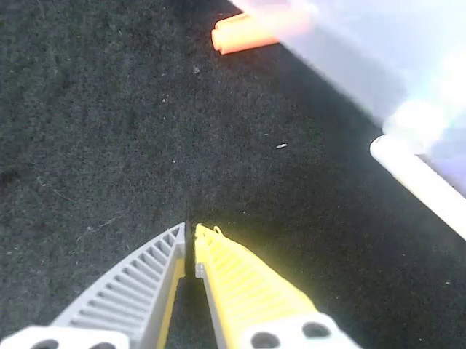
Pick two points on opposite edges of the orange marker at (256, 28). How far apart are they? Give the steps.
Actual size ~ 4.4 cm
Opposite edges: (212, 38), (309, 18)
Size in the image = sqrt((309 - 212)**2 + (38 - 18)**2) = 99 px
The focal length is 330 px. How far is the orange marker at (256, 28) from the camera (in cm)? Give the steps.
Distance from the camera = focal length * actual size / size in the image = 330 * 4.4 / 99 = 14.7 cm
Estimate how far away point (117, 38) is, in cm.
14.8
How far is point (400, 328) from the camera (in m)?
0.139
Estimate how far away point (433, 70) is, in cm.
14.7
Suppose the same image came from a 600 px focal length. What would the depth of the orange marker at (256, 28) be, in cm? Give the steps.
Distance from the camera = focal length * actual size / size in the image = 600 * 4.4 / 99 = 26.7 cm
